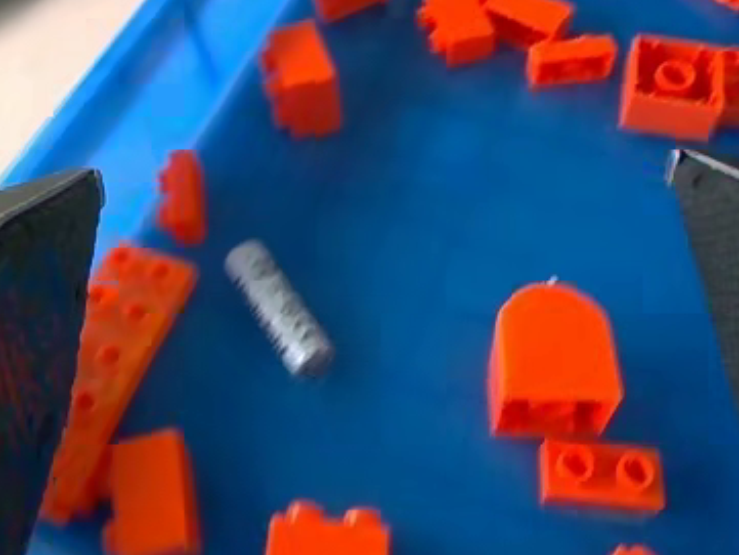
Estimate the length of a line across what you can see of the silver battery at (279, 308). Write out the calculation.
Actual size ≈ 4.6 cm
Edge pixels: (239, 244), (318, 371)
Size in pixels = √((318 − 239)² + (371 − 244)²) = 150 px
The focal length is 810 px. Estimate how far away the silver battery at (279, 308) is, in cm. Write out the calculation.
Distance = focal length × actual size / size in pixels = 810 × 4.6 / 150 = 24.8 cm
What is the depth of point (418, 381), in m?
0.234
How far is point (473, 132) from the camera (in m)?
0.287
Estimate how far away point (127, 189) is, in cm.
26.6
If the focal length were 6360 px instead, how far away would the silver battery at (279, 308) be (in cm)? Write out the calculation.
Distance = focal length × actual size / size in pixels = 6360 × 4.6 / 150 = 195.0 cm
